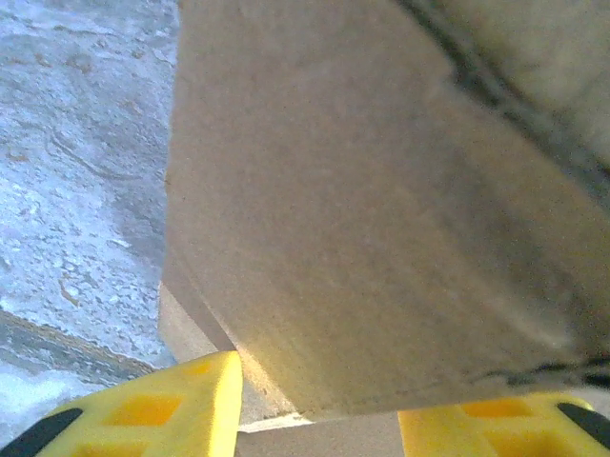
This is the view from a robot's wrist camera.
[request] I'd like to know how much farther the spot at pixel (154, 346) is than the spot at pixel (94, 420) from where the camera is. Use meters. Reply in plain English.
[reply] About 0.096 meters.
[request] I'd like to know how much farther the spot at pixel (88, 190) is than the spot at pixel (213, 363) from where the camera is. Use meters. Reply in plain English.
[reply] About 0.100 meters.
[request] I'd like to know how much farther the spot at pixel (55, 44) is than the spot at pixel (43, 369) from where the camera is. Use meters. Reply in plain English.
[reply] About 0.079 meters.
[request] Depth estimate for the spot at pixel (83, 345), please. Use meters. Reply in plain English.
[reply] 0.149 meters or so.
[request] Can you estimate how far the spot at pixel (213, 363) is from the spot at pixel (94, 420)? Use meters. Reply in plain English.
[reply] Estimated: 0.025 meters.
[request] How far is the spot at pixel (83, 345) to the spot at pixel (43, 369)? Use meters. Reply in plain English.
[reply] Around 0.015 meters.
